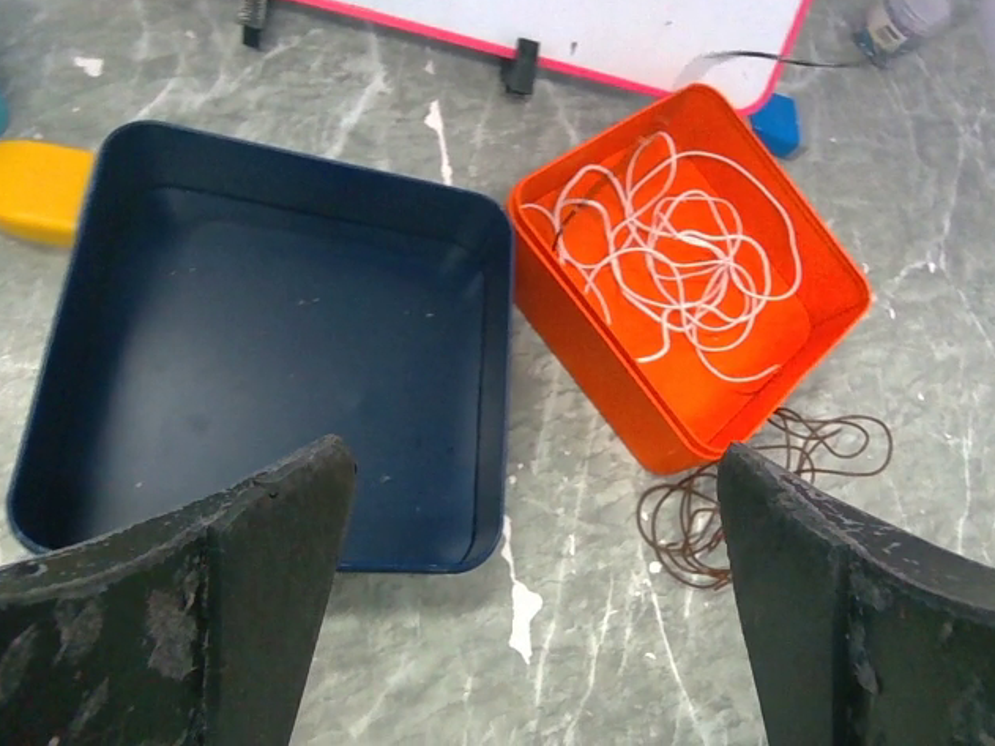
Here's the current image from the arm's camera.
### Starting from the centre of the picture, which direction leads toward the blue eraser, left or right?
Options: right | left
right

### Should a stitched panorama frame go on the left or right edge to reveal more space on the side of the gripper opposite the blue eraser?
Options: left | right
left

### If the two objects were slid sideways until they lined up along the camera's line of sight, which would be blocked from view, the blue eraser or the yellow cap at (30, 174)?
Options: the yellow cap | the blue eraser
the blue eraser

